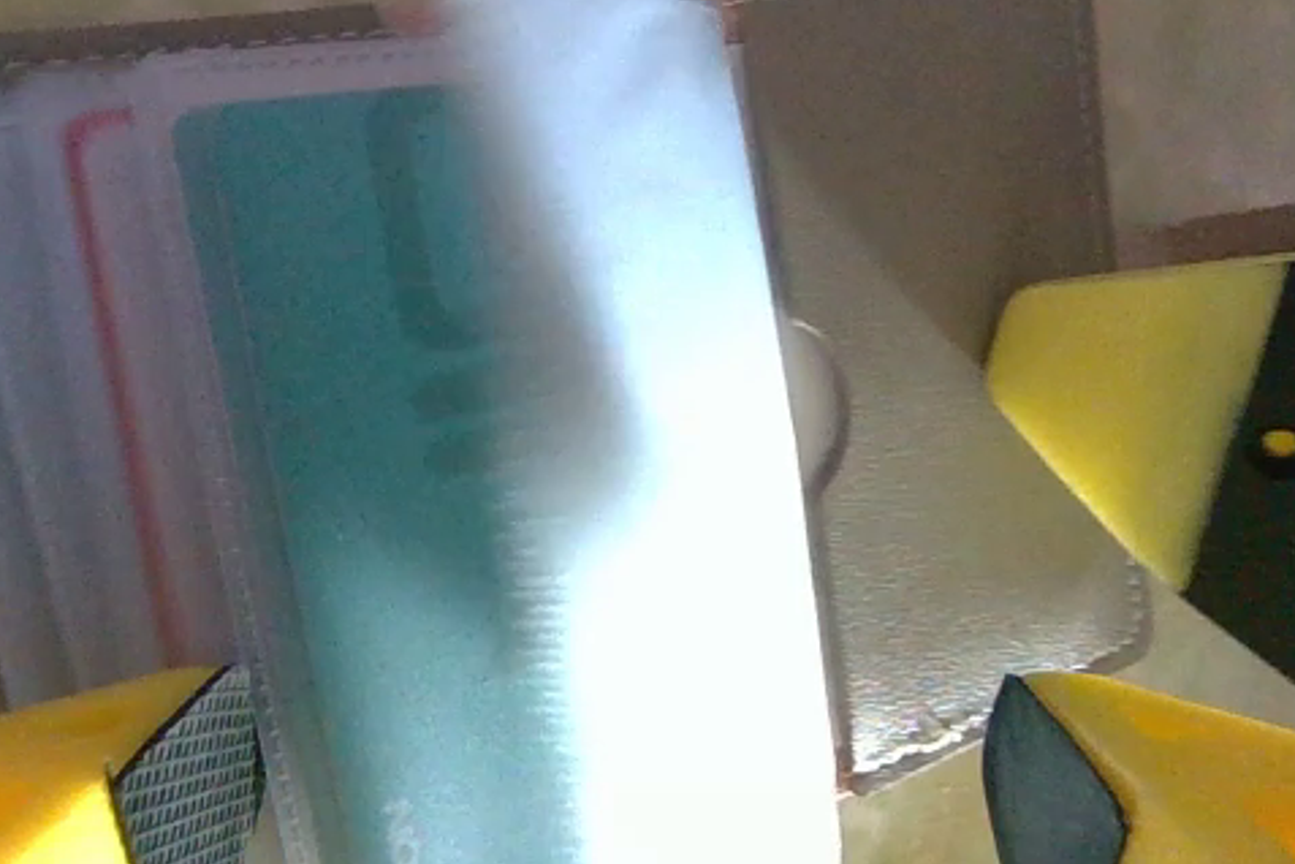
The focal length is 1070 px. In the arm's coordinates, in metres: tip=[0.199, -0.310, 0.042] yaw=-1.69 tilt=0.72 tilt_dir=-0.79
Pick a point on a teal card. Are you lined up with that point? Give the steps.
Teal card: at (329, 490)
Where the gripper would land if it went straight down: (573, 630)
Error right in the picture ≈ -0.024 m
Error up in the picture ≈ 0.015 m
Picture right, in the arm's axes = (cos(yaw), sin(yaw)) = (cos(-1.69), sin(-1.69)) = (-0.119, -0.993)
Picture up, in the arm's axes = (-sin(yaw), cos(yaw)) = (0.993, -0.119)
Move = error right * picture right + error up * picture up = -0.024 * (-0.119, -0.993) + 0.015 * (0.993, -0.119) = (0.018, 0.022) m
Goal = tip + move = (0.199, -0.310) + (0.018, 0.022) = (0.217, -0.288) m
Length of the move = sqrt(0.018^2 + 0.022^2) = 0.028 m
Lined up (within 0.02 m)? 0.028 >= 0.02, so no
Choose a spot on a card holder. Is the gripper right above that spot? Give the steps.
Card holder: at (940, 137)
Where the gripper would land if it went straight down: (573, 630)
Error right in the picture ≈ 0.062 m
Error up in the picture ≈ 0.059 m
Picture right, in the arm's axes = (cos(yaw), sin(yaw)) = (cos(-1.69), sin(-1.69)) = (-0.119, -0.993)
Picture up, in the arm's axes = (-sin(yaw), cos(yaw)) = (0.993, -0.119)
Move = error right * picture right + error up * picture up = 0.062 * (-0.119, -0.993) + 0.059 * (0.993, -0.119) = (0.051, -0.069) m
Goal = tip + move = (0.199, -0.310) + (0.051, -0.069) = (0.250, -0.379) m
Length of the move = sqrt(0.051^2 + (-0.069)^2) = 0.086 m
Lined up (within 0.02 m)? 0.086 >= 0.02, so no
